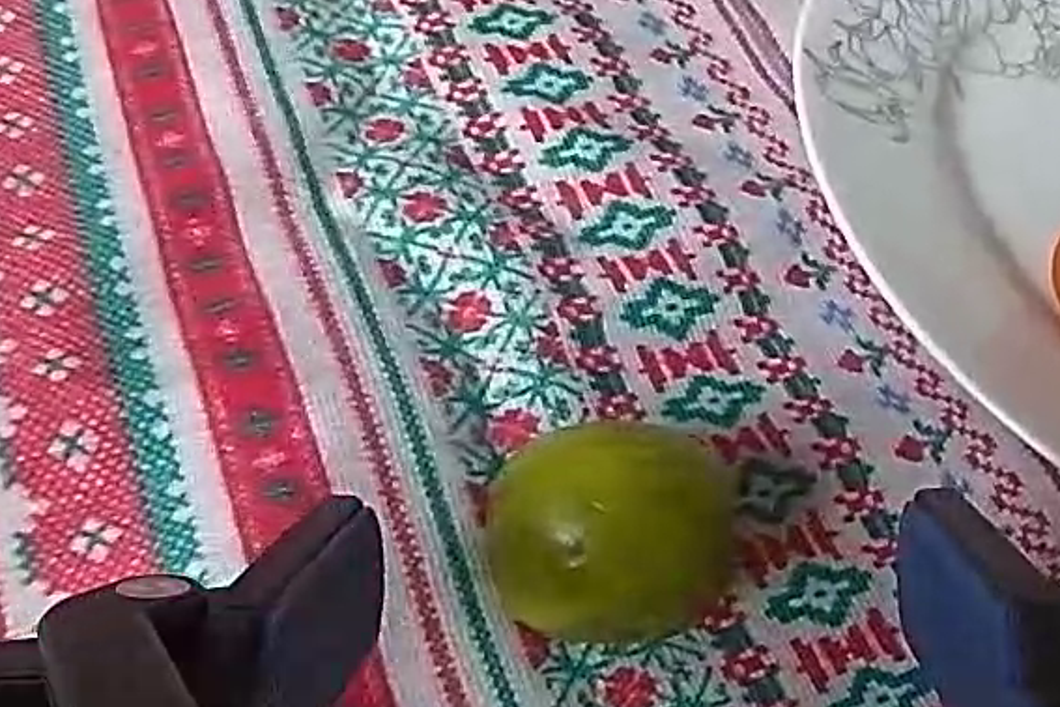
Which is nearer to the camera, would you say: the green fruit at pixel (x=608, y=520) or the plate? Answer: green fruit
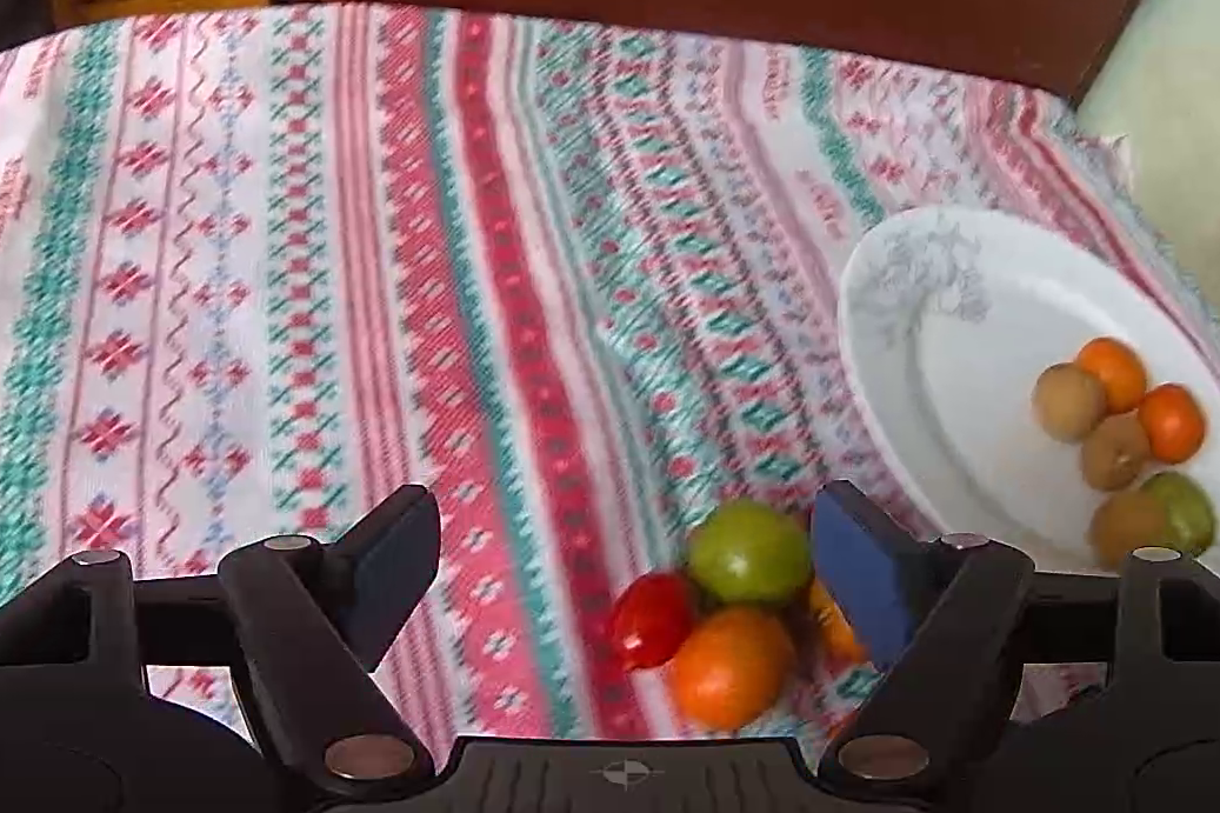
Which is nearer to the camera, would you say: the plate or the red fruit at pixel (x=650, y=621)? Answer: red fruit
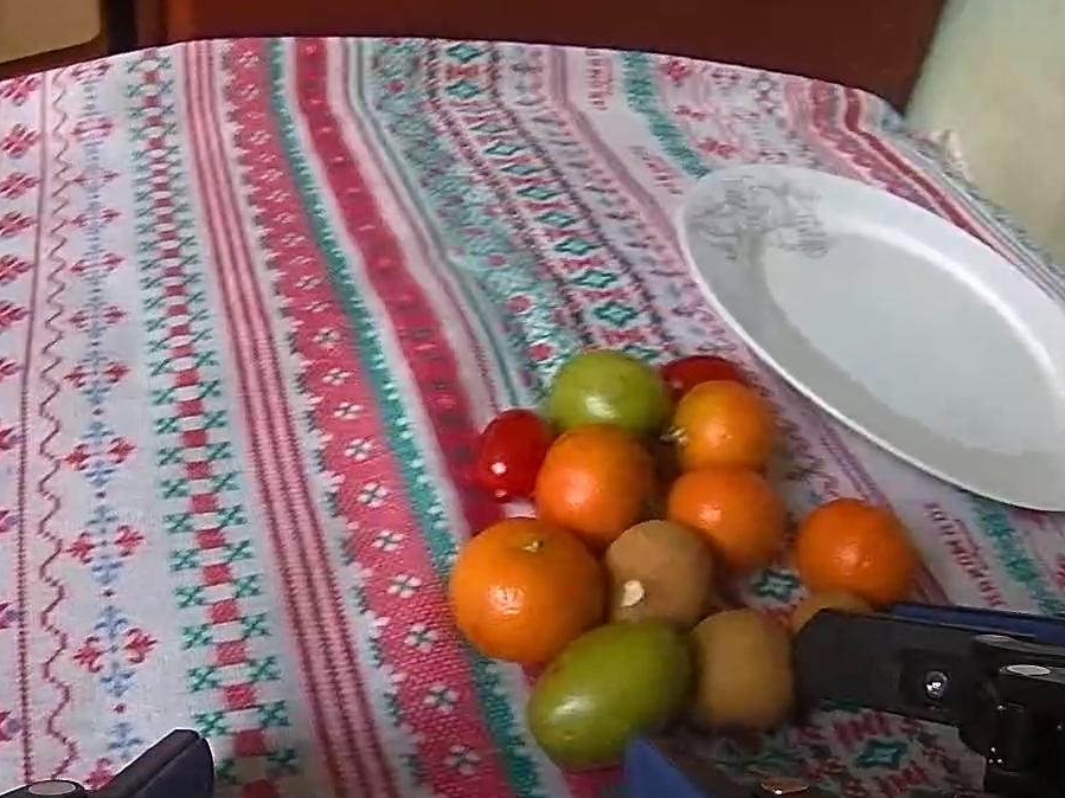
Which is nearer to the camera, would you say: the green fruit at pixel (x=615, y=684) or the white plate? Answer: green fruit
